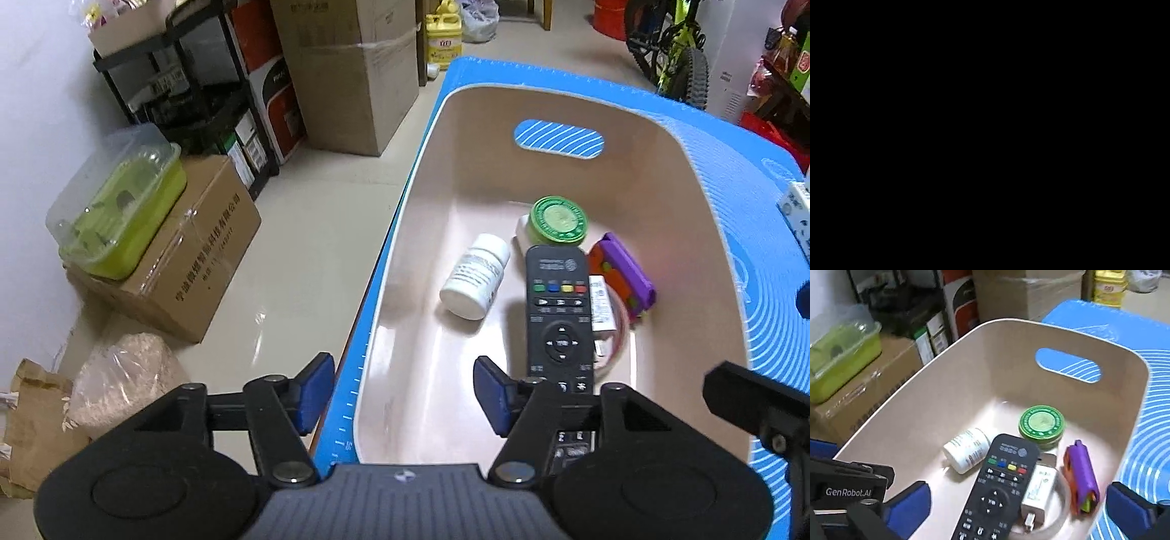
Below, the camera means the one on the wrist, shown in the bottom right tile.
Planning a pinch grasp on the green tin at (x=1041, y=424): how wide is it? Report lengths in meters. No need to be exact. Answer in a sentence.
From the image, the width of the green tin at (x=1041, y=424) is estimated at 0.05 meters.
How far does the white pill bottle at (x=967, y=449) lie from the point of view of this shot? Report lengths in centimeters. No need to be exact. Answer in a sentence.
The distance between the lens and the white pill bottle at (x=967, y=449) is 33 centimeters.
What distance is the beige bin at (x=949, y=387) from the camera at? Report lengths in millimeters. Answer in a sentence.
From where the picture was taken, the beige bin at (x=949, y=387) is about 330 millimeters away.
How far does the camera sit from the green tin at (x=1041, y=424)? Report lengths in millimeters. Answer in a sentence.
From where the picture was taken, the green tin at (x=1041, y=424) is about 325 millimeters away.
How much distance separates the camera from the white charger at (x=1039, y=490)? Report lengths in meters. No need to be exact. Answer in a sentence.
In camera coordinates, the white charger at (x=1039, y=490) has a depth of 0.28 meters.
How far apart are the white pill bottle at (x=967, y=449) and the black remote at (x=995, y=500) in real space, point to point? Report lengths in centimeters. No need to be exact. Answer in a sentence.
The white pill bottle at (x=967, y=449) and the black remote at (x=995, y=500) are 8 centimeters apart.
